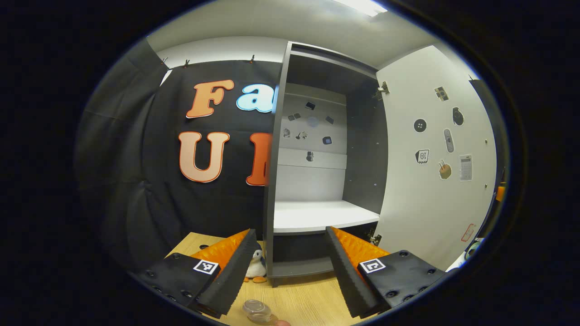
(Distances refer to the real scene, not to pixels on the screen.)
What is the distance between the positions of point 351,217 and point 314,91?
0.666 metres

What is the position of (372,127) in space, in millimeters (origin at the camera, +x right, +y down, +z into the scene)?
(325, -166, 477)

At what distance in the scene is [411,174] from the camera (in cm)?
28.6

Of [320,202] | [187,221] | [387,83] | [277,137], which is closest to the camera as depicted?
[277,137]

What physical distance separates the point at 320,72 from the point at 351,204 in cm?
62.8

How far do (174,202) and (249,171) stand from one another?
55.8cm

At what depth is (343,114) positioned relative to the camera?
0.661 meters

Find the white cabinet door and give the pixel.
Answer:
[435, 181]

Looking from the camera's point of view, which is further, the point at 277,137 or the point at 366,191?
the point at 366,191

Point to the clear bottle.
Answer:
[256,310]

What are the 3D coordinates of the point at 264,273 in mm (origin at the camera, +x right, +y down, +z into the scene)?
(-91, 462, 391)

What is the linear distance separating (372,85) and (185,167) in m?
1.035

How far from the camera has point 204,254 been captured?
0.262 feet

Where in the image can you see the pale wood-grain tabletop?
(312, 299)

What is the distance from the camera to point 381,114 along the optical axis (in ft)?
1.369

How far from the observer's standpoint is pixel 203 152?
69.2 cm

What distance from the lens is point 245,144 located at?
72.9 centimetres

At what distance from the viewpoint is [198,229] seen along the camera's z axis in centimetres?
68.6

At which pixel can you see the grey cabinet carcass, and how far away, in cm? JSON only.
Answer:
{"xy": [364, 149], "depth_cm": 52.2}

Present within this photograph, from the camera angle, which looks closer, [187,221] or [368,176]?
[368,176]

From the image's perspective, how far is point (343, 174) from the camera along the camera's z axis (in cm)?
64.5

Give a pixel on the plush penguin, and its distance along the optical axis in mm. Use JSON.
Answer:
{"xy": [257, 268], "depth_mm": 380}
